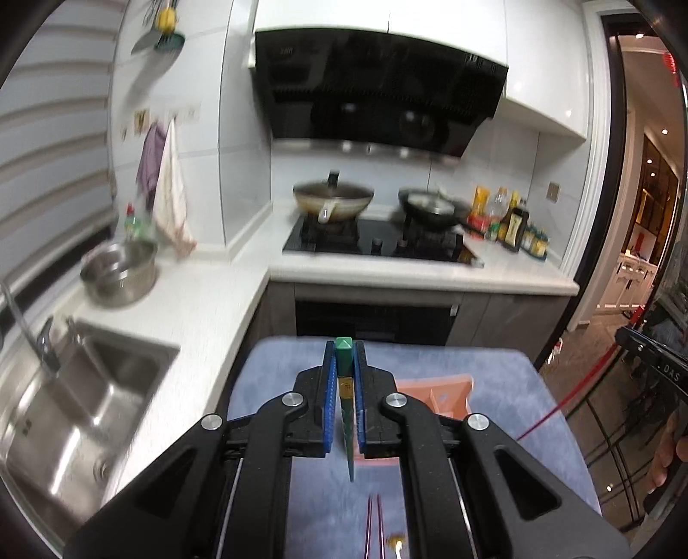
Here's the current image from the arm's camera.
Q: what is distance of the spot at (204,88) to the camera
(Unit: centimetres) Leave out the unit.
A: 52.4
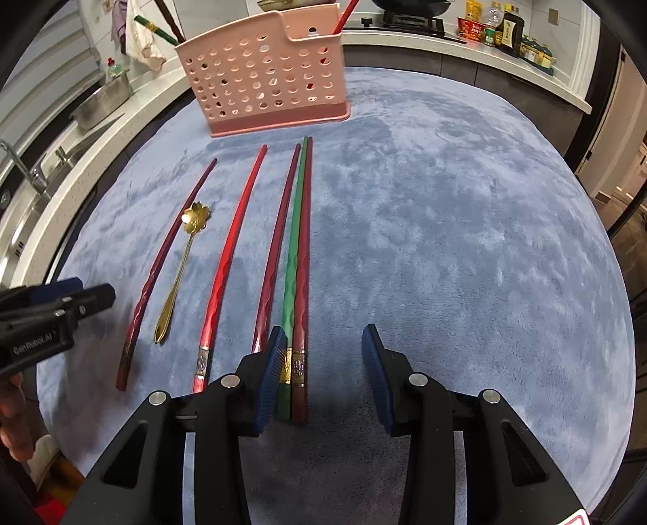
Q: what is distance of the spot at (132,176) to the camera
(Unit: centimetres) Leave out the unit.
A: 26.8
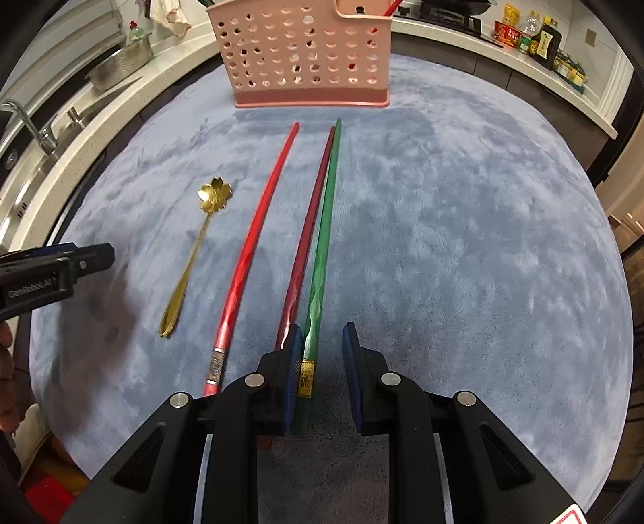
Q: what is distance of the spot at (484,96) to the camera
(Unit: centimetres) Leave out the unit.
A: 23.9
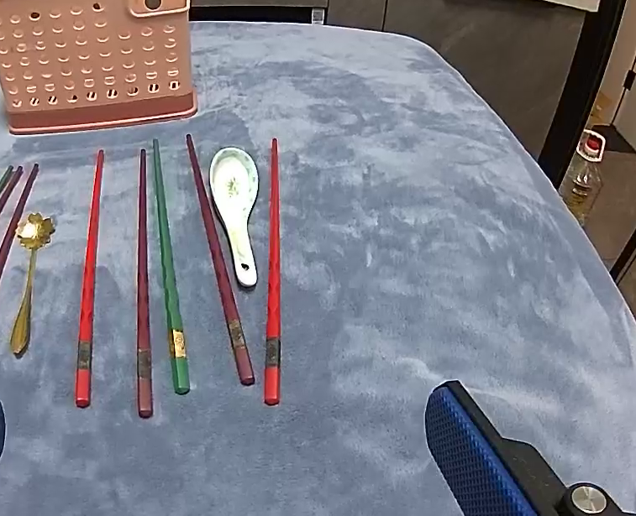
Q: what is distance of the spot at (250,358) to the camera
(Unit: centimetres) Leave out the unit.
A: 28.6
